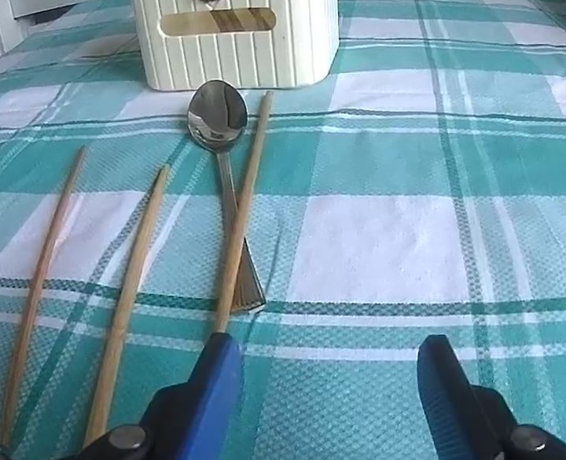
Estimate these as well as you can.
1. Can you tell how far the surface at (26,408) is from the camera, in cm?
16.6cm
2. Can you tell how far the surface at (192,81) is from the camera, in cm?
38.6cm
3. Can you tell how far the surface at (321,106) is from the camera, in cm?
34.4cm
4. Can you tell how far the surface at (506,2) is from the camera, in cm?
56.5cm
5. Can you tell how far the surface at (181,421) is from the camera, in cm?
8.4cm
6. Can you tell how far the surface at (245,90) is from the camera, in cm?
38.2cm
